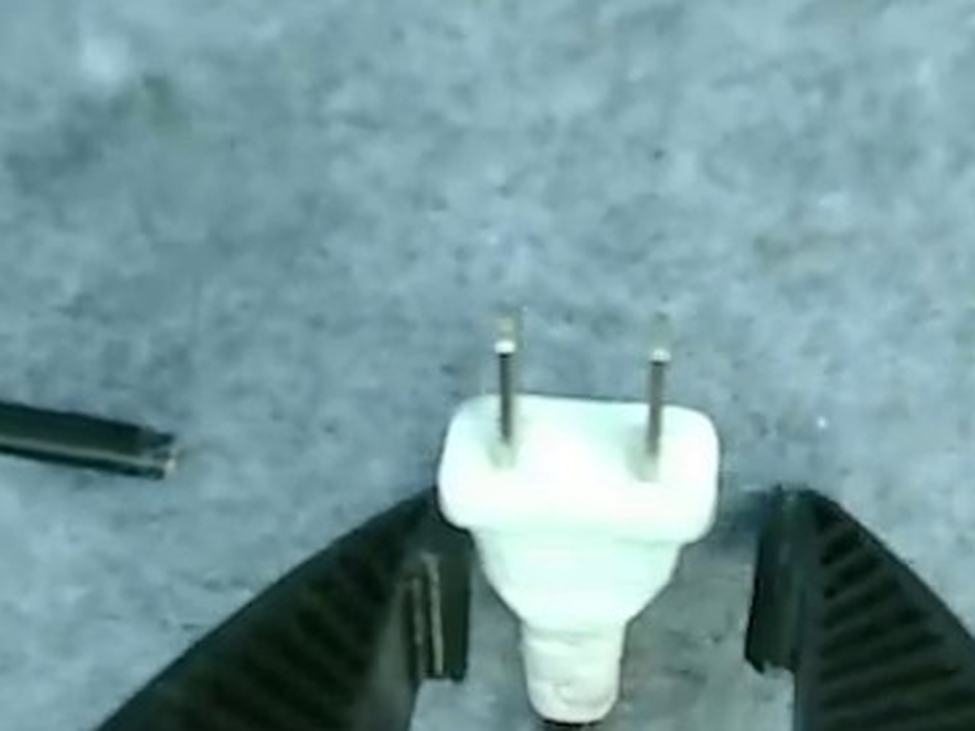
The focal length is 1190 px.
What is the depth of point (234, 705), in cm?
9.3
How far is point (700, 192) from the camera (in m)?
0.10
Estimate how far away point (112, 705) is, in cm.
13.1
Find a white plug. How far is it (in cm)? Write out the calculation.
Location: (578, 478)
Edge pixels: (446, 439), (675, 562)
Size in the image = sqrt((675 - 446)**2 + (562 - 439)**2) = 260 px
Real size ~ 2.4 cm
Distance from the camera = focal length * real size / size in the image = 1190 * 2.4 / 260 = 11.0 cm
